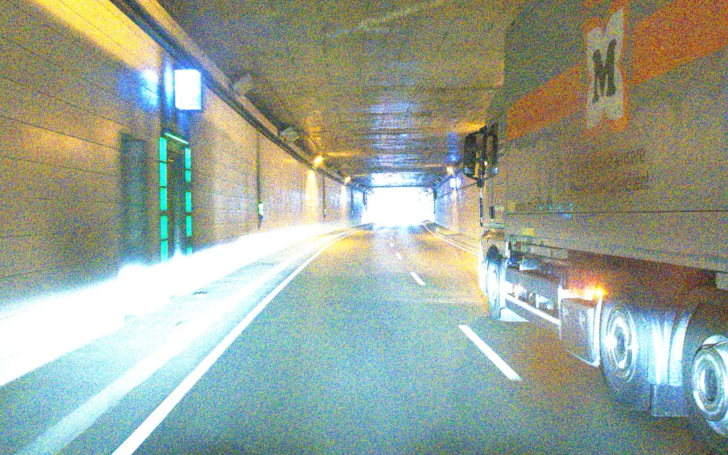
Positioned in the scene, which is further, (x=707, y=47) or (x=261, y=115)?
(x=261, y=115)

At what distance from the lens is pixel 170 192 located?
34.7 ft

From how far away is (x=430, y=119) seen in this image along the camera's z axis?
994 inches

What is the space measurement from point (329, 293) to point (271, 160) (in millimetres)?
10899

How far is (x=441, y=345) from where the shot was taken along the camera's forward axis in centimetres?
830

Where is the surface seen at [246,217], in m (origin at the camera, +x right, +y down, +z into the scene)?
(-3.00, -0.24, 18.14)

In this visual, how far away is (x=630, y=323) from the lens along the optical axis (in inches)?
226

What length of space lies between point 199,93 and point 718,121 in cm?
899

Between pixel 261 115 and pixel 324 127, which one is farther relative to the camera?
pixel 324 127

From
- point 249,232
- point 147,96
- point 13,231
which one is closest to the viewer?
point 13,231

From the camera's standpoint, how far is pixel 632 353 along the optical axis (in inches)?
234

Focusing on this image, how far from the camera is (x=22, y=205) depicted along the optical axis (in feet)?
18.9

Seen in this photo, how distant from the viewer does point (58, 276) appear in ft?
21.0

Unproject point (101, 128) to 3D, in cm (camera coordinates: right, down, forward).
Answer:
(-286, -102, 769)

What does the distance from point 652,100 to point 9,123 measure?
4.91m

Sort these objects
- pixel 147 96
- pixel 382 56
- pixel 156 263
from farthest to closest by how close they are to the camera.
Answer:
pixel 382 56
pixel 156 263
pixel 147 96

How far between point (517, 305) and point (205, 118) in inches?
232

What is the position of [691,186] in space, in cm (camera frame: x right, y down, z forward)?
(212, -25, 459)

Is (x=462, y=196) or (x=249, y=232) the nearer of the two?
(x=249, y=232)

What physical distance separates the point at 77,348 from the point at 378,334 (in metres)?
3.61

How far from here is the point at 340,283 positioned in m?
15.3

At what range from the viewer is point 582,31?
6.68m

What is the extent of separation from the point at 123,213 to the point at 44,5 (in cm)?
277
